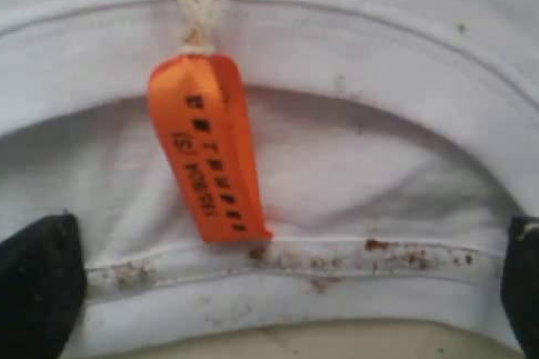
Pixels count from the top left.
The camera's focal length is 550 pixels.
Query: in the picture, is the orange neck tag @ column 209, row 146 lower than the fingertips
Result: No.
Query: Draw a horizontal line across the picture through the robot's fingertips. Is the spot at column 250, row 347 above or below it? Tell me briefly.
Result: In the picture, the spot at column 250, row 347 is below the robot's fingertips.
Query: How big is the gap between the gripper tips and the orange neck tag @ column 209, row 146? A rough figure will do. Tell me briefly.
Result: About 0.04 m.
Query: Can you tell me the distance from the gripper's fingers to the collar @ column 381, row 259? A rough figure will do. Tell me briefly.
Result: approx 0.03 m
